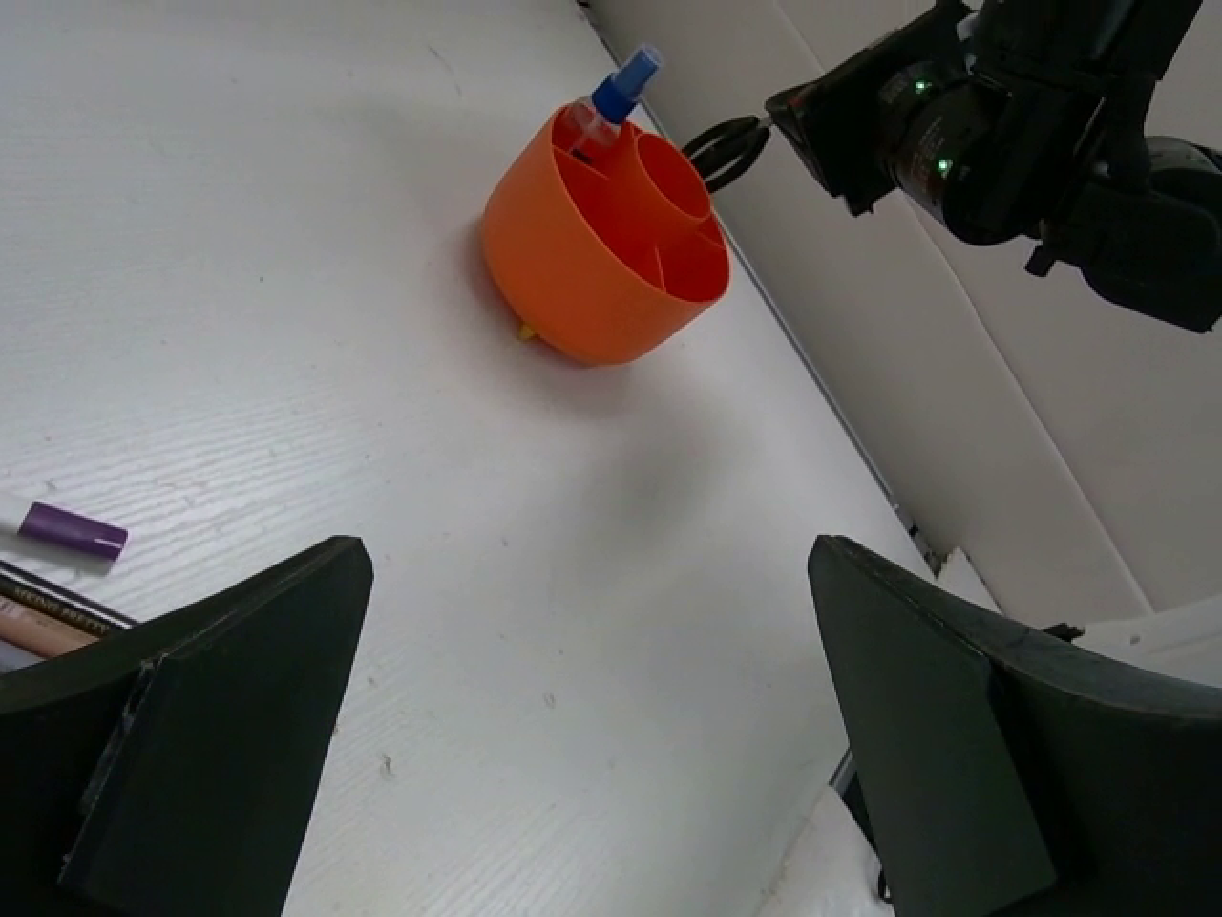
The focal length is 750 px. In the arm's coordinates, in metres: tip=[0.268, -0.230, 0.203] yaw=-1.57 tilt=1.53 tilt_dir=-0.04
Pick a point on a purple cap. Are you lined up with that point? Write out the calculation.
Purple cap: pixel (58, 526)
Where the gripper would land if lowered vertically: (262, 756)
Error right in the picture ≈ -0.090 m
Error up in the picture ≈ 0.059 m
Picture right, in the arm's axes = (cos(yaw), sin(yaw)) = (cos(-1.57), sin(-1.57)) = (0.001, -1.000)
Picture up, in the arm's axes = (-sin(yaw), cos(yaw)) = (1.000, 0.001)
Move = error right × picture right + error up × picture up = -0.090 × (0.001, -1.000) + 0.059 × (1.000, 0.001) = (0.059, 0.090) m
New position = tip + move = (0.268, -0.230) + (0.059, 0.090) = (0.327, -0.140) m
Distance to move = √(0.059² + 0.090²) = 0.108 m
Lined up (within 0.02 m)? 0.108 ≥ 0.02, so no
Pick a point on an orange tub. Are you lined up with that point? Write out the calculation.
Orange tub: pixel (604, 253)
Where the gripper would land if lowered vertically: (262, 756)
Error right in the picture ≈ 0.087 m
Error up in the picture ≈ 0.270 m
Picture right, in the arm's axes = (cos(yaw), sin(yaw)) = (cos(-1.57), sin(-1.57)) = (0.001, -1.000)
Picture up, in the arm's axes = (-sin(yaw), cos(yaw)) = (1.000, 0.001)
Move = error right × picture right + error up × picture up = 0.087 × (0.001, -1.000) + 0.270 × (1.000, 0.001) = (0.270, -0.087) m
New position = tip + move = (0.268, -0.230) + (0.270, -0.087) = (0.538, -0.317) m
Distance to move = √(0.270² + (-0.087)²) = 0.284 m
Lined up (within 0.02 m)? 0.284 ≥ 0.02, so no
